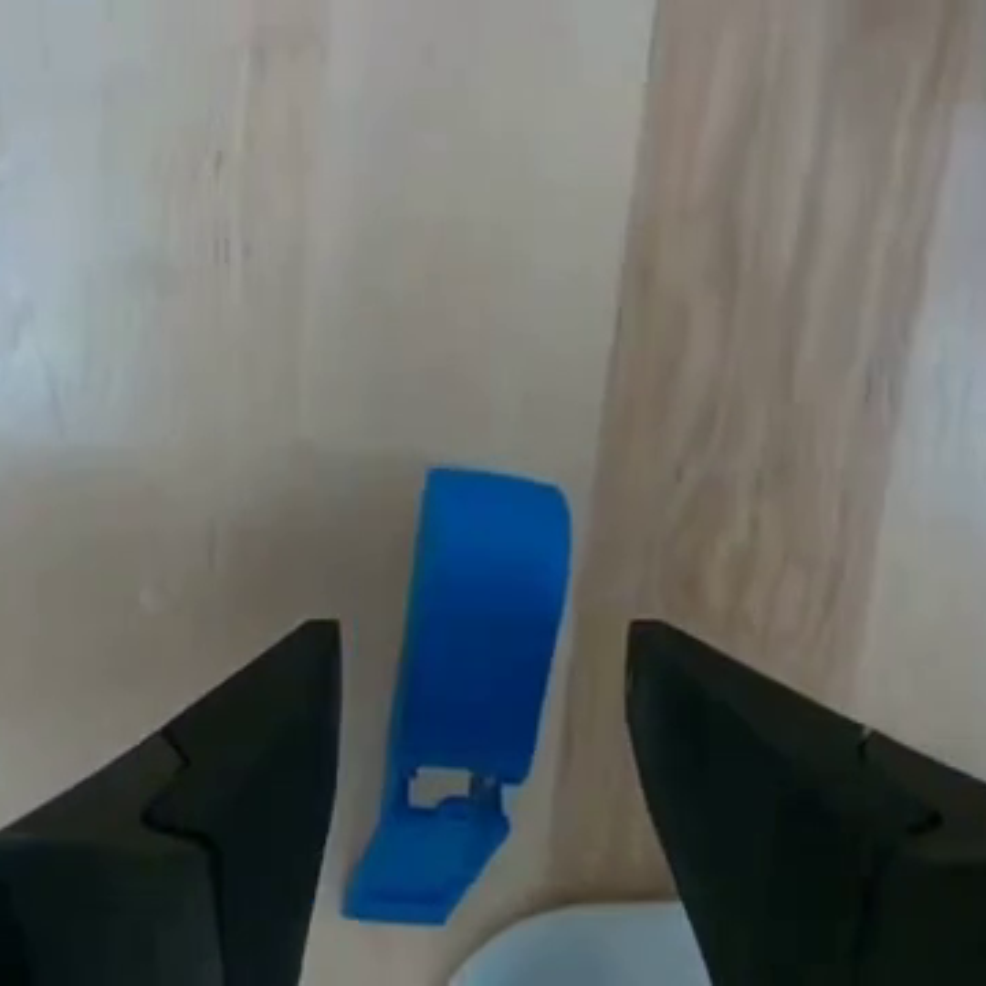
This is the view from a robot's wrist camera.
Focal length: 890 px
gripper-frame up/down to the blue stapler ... 0.5 centimeters down.
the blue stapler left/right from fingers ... 0.3 centimeters to the left.
